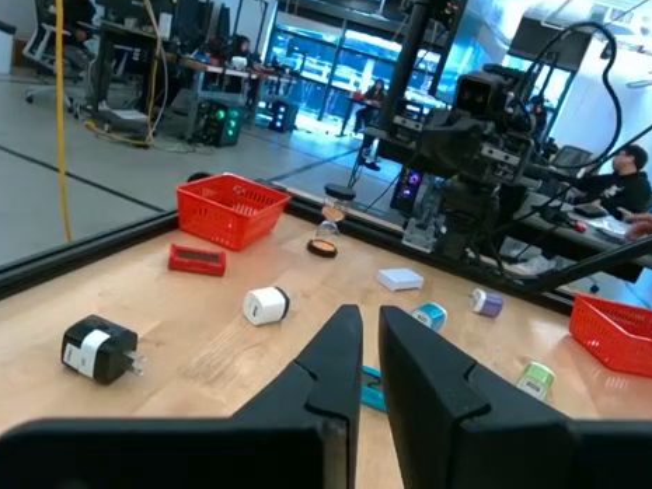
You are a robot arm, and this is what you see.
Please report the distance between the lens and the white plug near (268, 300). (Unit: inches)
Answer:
Depth: 17.1 in.
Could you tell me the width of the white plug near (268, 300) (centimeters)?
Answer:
The white plug near (268, 300): about 4.3 cm.
